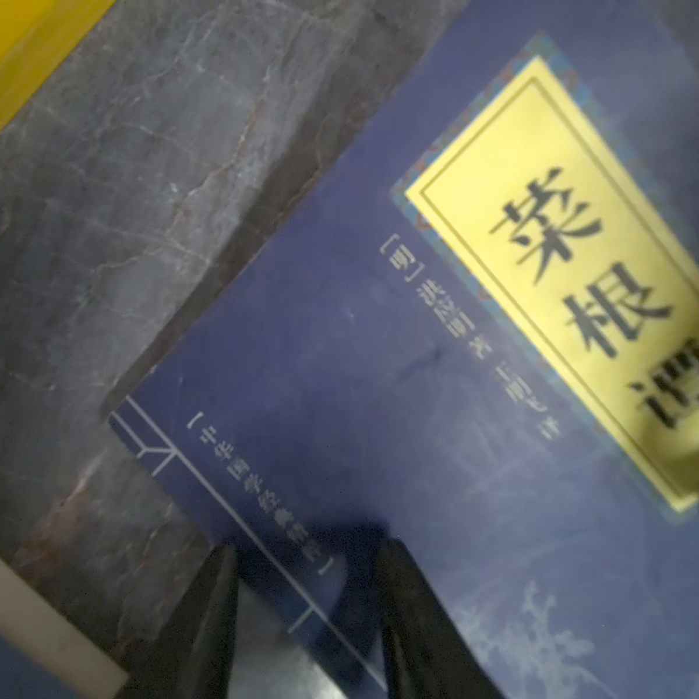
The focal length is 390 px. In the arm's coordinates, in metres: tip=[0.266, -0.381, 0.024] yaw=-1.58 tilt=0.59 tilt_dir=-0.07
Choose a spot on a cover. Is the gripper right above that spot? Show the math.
Cover: pixel (399, 363)
Spot straight below the gripper: (299, 566)
Error right in the picture ~ 0.023 m
Error up in the picture ~ 0.045 m
Picture right, in the arm's axes = (cos(yaw), sin(yaw)) = (cos(-1.58), sin(-1.58)) = (-0.009, -1.000)
Picture up, in the arm's axes = (-sin(yaw), cos(yaw)) = (1.000, -0.009)
Move = error right * picture right + error up * picture up = 0.023 * (-0.009, -1.000) + 0.045 * (1.000, -0.009) = (0.045, -0.023) m
Goal = tip + move = (0.266, -0.381) + (0.045, -0.023) = (0.311, -0.404) m
Length of the move = sqrt(0.045**2 + (-0.023)**2) = 0.051 m
Lined up (within 0.02 m)? 0.051 >= 0.02, so no
